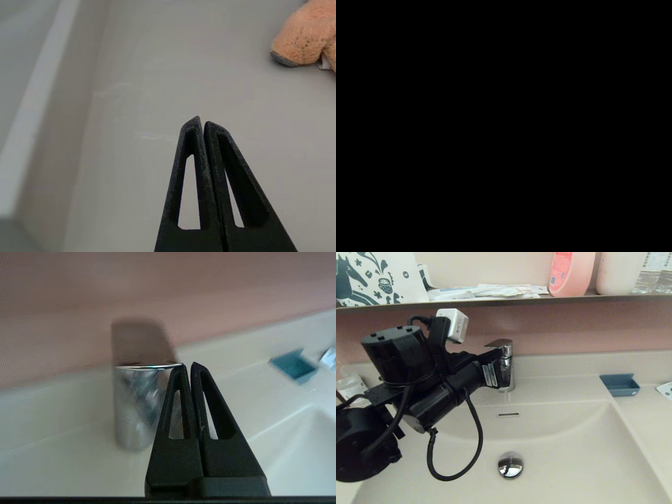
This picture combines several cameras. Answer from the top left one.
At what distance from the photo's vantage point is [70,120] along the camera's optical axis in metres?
0.209

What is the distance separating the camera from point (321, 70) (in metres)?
0.271

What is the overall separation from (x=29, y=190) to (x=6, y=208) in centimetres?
1.5

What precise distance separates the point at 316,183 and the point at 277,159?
29 mm

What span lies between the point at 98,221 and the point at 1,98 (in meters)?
0.168

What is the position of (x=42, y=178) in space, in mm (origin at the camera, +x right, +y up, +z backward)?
(-64, -27, -163)

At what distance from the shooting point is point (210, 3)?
33.7 cm

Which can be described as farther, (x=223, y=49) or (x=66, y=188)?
(x=223, y=49)

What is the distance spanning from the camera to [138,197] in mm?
199

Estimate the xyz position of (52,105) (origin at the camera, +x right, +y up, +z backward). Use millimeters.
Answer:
(-65, 11, -183)

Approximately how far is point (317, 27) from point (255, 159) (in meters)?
0.124

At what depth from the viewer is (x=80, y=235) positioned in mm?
185

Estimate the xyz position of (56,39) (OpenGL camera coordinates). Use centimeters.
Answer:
(-7.3, 5.7, -21.6)

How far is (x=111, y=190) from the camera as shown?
0.203 meters

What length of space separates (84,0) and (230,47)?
0.129 m

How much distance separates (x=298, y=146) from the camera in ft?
0.727

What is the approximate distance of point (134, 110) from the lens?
24.5cm

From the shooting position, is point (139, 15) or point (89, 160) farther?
point (139, 15)

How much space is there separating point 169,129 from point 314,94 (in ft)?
0.404

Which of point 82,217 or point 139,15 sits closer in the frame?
point 82,217

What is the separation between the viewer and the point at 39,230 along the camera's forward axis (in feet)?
0.510
